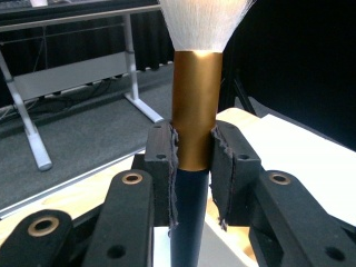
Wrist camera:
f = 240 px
The estimated depth of the gold ferrule seen at column 197, row 105 from the camera is 0.08 metres.
The range from the camera to the spot at column 251, row 125 is 0.53 metres.
From where the picture was taken, the spot at column 52, row 159 is about 1.37 metres away.
The real-world distance between the spot at column 251, row 125 and the gold ferrule seen at column 197, row 105 is approximately 0.47 metres.
The direct distance between the spot at column 109, row 130 and the spot at column 247, row 35 works out to 1.03 metres.
Of the spot at column 109, row 130 and the spot at column 84, row 89, the camera is farther from the spot at column 84, row 89.
In this photo, of the spot at column 31, row 145 and the spot at column 148, row 60, the more distant one is the spot at column 148, row 60.
